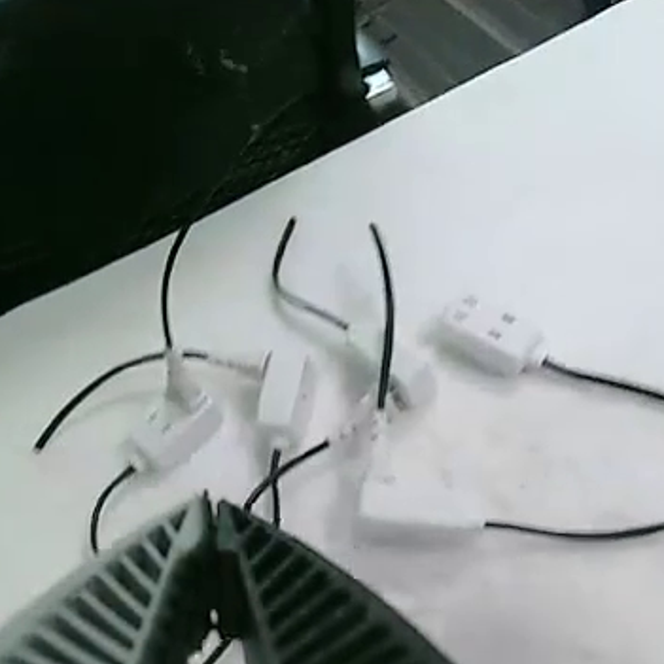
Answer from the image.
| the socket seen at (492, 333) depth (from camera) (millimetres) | 431 |
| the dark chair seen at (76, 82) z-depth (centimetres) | 61.9 |
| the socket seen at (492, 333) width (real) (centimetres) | 3.3 |
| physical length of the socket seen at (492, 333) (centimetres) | 5.6 |
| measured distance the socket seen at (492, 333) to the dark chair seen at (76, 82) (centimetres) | 36.6 |
